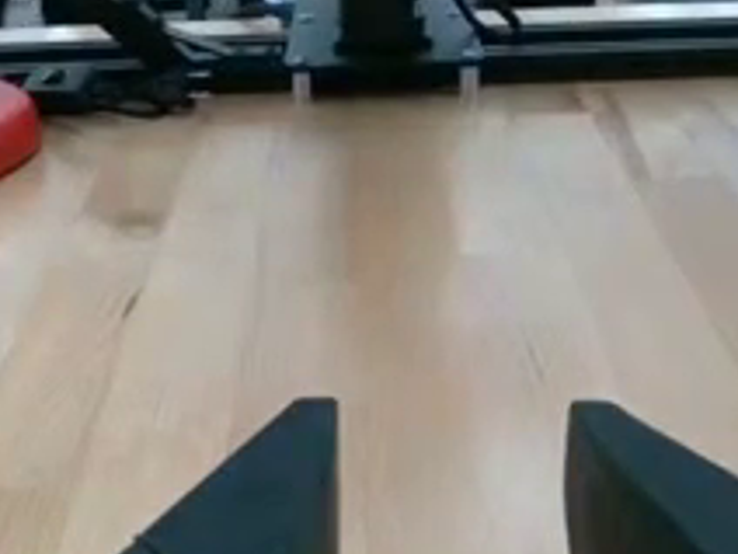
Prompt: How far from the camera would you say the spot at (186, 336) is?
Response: 458 millimeters.

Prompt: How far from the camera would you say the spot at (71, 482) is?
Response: 373 millimeters.

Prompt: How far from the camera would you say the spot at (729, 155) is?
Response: 618 millimeters.

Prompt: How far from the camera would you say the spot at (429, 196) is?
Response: 580 millimeters.

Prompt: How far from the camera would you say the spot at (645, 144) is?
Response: 637 millimeters.

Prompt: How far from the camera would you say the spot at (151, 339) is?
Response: 455 millimeters.

